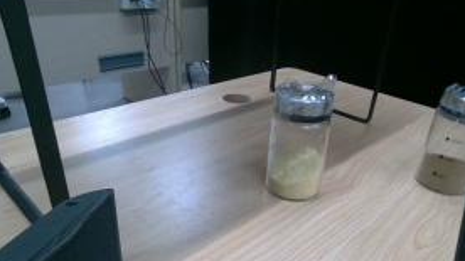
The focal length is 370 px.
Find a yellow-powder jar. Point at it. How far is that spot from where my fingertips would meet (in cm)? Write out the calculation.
Where the fingertips would meet: pixel (278, 205), depth ≈ 11.4 cm
Yellow-powder jar: pixel (299, 140), depth ≈ 38.4 cm
Ahead = object depth - fingertip depth = 38.4 - 11.4 = 27.0 cm
Right of the fingertips ≈ 4.4 cm
Down from the fingertips ≈ -5.0 cm
Distance = √(ahead² + right² + down²) = √(27.0² + 4.4² + (-5.0)²) = 27.8 cm
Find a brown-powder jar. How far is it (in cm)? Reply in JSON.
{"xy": [459, 138], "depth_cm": 42.4}
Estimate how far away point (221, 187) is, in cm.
43.5
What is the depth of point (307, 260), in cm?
33.4
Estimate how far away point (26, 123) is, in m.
2.032
